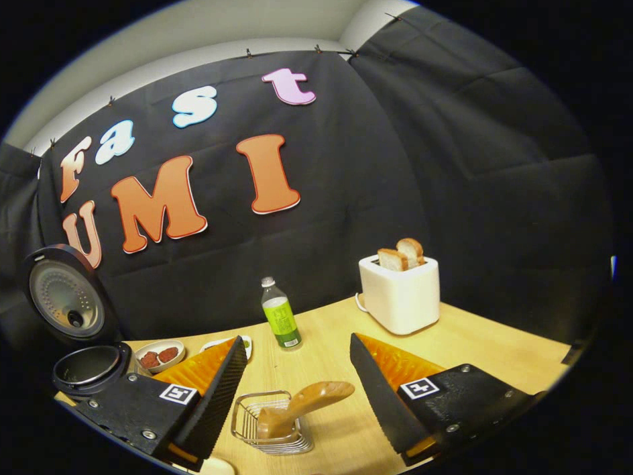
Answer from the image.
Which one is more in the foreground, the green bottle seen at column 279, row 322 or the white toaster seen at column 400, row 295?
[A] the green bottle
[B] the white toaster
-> B
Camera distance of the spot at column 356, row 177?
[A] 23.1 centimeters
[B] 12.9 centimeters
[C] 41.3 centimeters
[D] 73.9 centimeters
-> D
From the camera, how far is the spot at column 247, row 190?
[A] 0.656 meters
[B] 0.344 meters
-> A
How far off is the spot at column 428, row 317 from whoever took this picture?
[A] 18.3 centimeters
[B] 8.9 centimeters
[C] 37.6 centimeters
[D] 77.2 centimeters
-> C
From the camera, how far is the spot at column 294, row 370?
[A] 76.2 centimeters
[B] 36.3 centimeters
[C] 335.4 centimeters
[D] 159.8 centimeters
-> B
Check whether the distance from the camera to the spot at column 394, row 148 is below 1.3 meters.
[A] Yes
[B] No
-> A
